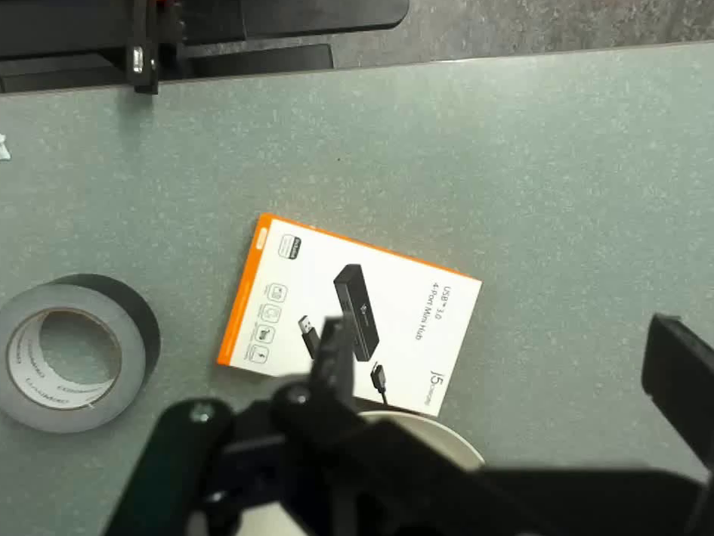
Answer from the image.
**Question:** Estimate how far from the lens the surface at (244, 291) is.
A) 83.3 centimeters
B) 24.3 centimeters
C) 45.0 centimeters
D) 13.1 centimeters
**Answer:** C

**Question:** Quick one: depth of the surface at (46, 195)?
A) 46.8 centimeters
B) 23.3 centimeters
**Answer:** A

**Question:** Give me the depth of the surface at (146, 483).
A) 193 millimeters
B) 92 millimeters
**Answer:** B

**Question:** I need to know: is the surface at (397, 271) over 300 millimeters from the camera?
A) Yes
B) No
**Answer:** A

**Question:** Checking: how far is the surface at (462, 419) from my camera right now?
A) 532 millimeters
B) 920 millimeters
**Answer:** A

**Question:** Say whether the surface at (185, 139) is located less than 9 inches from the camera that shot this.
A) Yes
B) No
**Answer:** B

